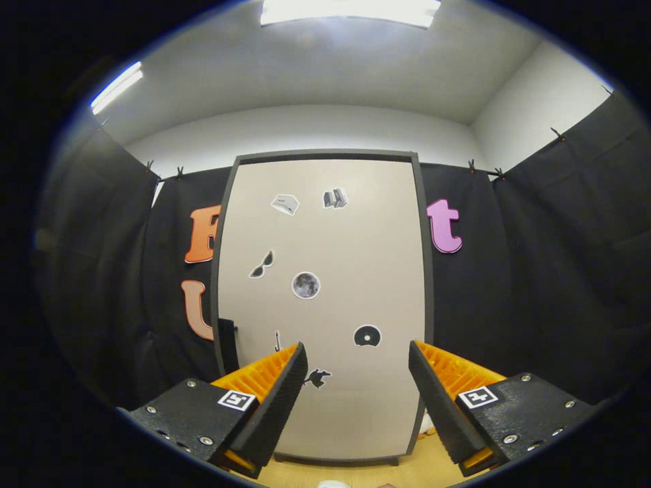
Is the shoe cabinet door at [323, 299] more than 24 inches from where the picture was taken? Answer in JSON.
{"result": false}
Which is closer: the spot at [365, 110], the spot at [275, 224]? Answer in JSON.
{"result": "spot at [275, 224]"}
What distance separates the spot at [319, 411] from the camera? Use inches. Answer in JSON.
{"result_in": 11.7}
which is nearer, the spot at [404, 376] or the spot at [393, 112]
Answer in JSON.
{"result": "spot at [404, 376]"}
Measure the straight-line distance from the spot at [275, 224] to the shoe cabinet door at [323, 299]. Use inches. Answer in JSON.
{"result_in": 6.8}
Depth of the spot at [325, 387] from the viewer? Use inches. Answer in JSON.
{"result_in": 12.3}
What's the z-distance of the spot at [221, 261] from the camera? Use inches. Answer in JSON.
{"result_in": 15.4}
